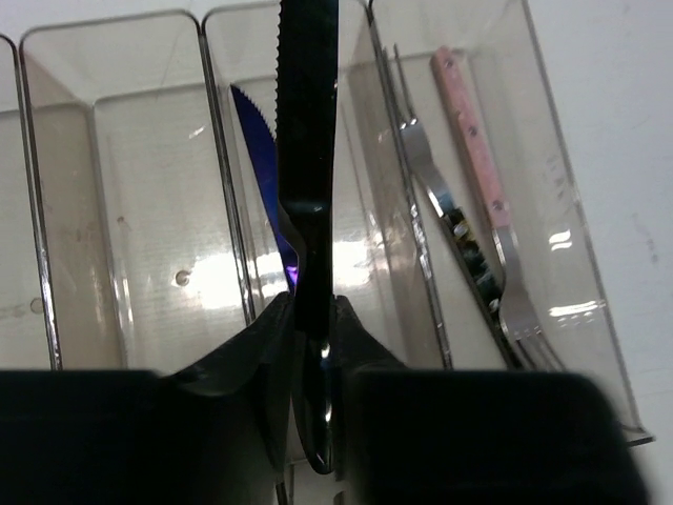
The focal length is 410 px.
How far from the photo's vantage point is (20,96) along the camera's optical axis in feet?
0.573

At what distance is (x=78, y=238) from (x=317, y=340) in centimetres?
13.5

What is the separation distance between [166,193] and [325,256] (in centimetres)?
13.8

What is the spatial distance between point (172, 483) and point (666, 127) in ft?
1.120

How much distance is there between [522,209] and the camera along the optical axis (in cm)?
25.0

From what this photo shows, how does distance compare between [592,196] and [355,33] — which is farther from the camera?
[592,196]

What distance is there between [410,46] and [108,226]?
20.3 cm

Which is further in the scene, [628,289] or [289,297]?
[628,289]

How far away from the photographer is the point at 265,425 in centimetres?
7.8

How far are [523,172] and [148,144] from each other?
0.739ft

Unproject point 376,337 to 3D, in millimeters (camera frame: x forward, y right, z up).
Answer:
(234, 27, -46)

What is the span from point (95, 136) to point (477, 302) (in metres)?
0.241

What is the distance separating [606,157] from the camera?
10.23 inches

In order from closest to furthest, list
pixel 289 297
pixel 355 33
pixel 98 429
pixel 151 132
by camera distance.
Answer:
pixel 98 429 → pixel 289 297 → pixel 355 33 → pixel 151 132

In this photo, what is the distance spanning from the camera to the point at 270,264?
235 mm

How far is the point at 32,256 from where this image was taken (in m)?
0.226

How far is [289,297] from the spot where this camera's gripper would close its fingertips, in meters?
0.013

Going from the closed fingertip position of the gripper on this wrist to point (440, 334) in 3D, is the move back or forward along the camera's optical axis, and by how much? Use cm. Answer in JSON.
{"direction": "forward", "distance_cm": 3.0}

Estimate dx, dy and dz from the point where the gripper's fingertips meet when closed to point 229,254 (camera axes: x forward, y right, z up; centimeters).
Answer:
(8.5, -5.1, 1.8)

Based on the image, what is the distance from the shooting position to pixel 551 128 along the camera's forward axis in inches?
10.21

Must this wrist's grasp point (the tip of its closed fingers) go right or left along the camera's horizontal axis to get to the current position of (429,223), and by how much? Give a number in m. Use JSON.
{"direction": "right", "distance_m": 0.064}

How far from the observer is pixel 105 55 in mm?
203

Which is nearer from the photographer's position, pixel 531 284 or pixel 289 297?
pixel 289 297

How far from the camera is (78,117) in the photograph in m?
0.227

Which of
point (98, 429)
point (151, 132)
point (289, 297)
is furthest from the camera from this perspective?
point (151, 132)

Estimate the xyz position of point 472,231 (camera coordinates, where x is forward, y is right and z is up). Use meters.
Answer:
(0.241, 0.084, 0.014)

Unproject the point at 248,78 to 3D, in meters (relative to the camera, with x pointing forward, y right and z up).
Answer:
(0.243, -0.047, 0.105)
